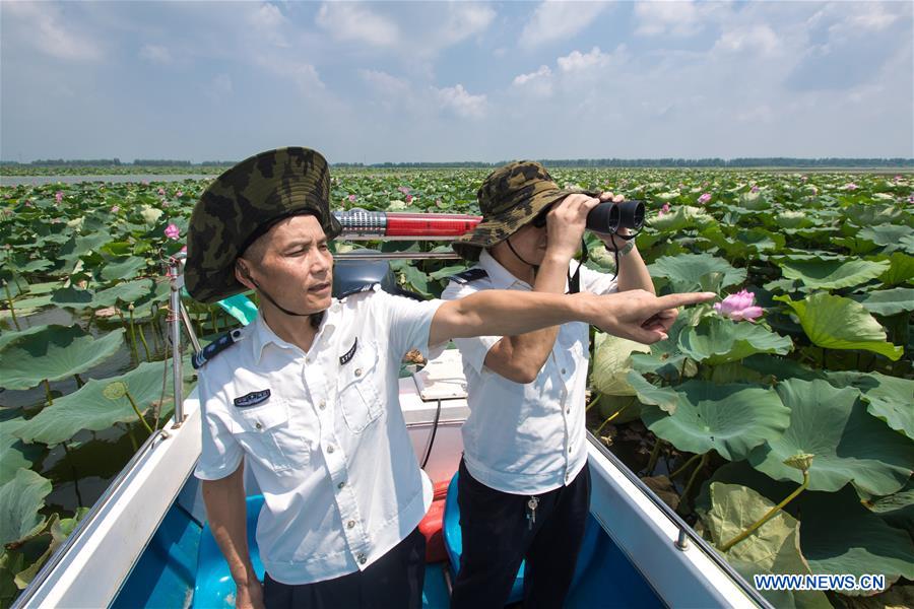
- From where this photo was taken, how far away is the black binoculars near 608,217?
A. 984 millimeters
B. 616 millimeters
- A
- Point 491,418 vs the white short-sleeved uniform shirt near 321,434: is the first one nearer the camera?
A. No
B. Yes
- A
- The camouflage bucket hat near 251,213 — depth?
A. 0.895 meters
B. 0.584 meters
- A
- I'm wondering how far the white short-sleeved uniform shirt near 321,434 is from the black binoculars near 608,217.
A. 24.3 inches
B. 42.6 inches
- A
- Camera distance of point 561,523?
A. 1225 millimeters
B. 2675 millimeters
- A
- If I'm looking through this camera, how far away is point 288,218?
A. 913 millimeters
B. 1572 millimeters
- A
